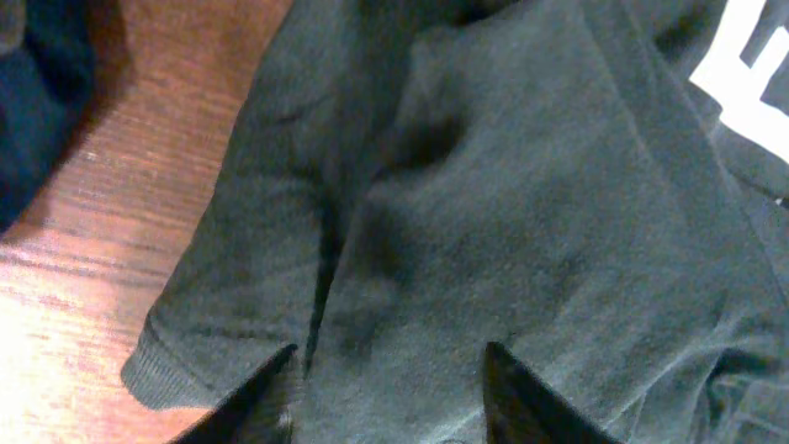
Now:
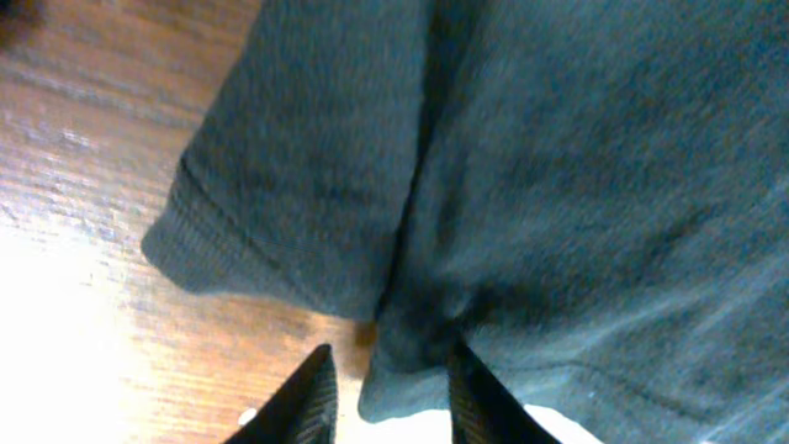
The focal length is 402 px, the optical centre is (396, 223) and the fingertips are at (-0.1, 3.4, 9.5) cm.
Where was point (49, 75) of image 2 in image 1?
[49, 259]
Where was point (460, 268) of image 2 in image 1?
[355, 393]
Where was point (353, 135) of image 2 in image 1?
[265, 295]
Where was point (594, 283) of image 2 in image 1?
[450, 388]
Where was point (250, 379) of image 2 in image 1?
out of view
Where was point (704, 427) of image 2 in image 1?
out of view
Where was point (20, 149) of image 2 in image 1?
[20, 311]
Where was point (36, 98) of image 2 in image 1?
[36, 274]
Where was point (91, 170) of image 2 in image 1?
[76, 321]
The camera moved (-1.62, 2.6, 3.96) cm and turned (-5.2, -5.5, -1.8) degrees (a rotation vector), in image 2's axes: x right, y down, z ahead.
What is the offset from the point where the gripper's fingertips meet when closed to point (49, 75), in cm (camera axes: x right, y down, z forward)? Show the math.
In image 1: (49, 259)
Lens distortion: small
With the camera's turn undone = (49, 259) rotated by (5.2, 5.5, 1.8) degrees = (112, 212)
Disparity in y = 212 − 75 = 137 px
Pixels from centre = 212 − 223 = -11 px
Depth = (focal length × move down − pixels from centre × move ahead) / disparity = (402 × 2.6 − (-11) × 3.96) / 137 = (1045.2 − (-43.56)) / 137 = 1088.76 / 137 = 7.9 cm
Right of the camera = (x − centre x) × depth / focal length = (49 − 396) × 7.9 / 402 = -6.8 cm
Down from the camera = (y − centre y) × depth / focal length = (75 − 223) × 7.9 / 402 = -2.9 cm
From the fingertips = (right, down, depth) − fingertips = (-6.8, -2.9, 7.9) − (-0.1, 3.4, 9.5) = (-6.7, -6.3, -1.6) cm
Would closing now pinch that exact spot? no
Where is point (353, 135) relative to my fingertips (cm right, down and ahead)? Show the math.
In image 1: (265, 295)
Lens distortion: small
With the camera's turn undone = (265, 295) rotated by (5.2, 5.5, 1.8) degrees = (306, 253)
Disparity in y = 253 − 135 = 118 px
Pixels from centre = 253 − 223 = 30 px
Depth = (focal length × move down − pixels from centre × move ahead) / disparity = (402 × 2.6 − 30 × 3.96) / 118 = (1045.2 − 118.8) / 118 = 926.4 / 118 = 7.9 cm
Right of the camera = (x − centre x) × depth / focal length = (353 − 396) × 7.9 / 402 = -0.8 cm
Down from the camera = (y − centre y) × depth / focal length = (135 − 223) × 7.9 / 402 = -1.7 cm
From the fingertips = (right, down, depth) − fingertips = (-0.8, -1.7, 7.9) − (-0.1, 3.4, 9.5) = (-0.7, -5.1, -1.6) cm
Would closing now pinch that exact spot? no
